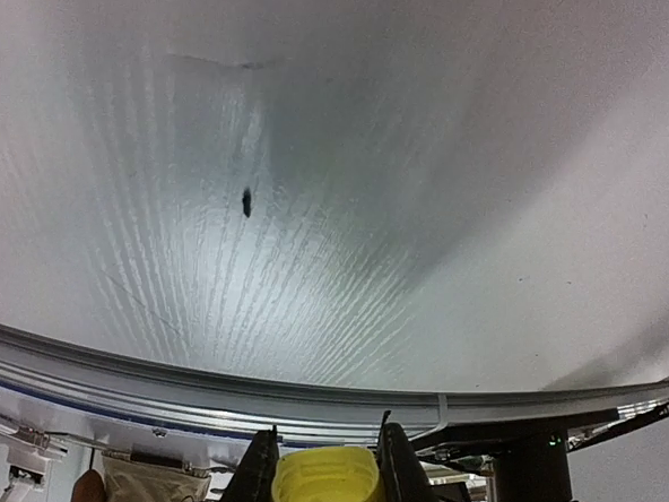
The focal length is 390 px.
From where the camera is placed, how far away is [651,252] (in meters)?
0.097

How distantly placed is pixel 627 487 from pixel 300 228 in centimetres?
47.0

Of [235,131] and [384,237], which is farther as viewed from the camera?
[384,237]

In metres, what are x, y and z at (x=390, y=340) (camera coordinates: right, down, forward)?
(0.021, 0.033, 0.140)

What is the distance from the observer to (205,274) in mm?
102

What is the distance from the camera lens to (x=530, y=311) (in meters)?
0.125

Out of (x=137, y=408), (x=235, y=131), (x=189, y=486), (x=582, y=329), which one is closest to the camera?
(x=235, y=131)

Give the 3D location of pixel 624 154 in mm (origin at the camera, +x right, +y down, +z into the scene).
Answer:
(63, -21, 67)

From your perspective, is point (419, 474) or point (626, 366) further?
point (626, 366)

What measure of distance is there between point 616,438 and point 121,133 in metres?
0.510

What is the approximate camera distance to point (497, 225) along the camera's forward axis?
87mm

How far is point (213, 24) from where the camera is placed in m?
0.048

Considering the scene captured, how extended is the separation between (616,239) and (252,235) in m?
0.100

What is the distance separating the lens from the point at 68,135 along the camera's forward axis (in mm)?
62

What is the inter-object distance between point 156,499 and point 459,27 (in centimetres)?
103.0

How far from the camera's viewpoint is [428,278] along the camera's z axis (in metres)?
0.105

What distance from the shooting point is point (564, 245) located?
94 millimetres

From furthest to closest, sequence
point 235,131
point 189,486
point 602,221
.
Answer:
point 189,486 → point 602,221 → point 235,131

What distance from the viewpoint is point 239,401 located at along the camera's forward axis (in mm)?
189

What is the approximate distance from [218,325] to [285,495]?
7.0 cm

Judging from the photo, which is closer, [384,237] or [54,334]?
[384,237]

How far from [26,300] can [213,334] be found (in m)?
0.079

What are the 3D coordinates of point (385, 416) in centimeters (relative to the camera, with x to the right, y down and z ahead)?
(2.8, 9.0, 19.8)
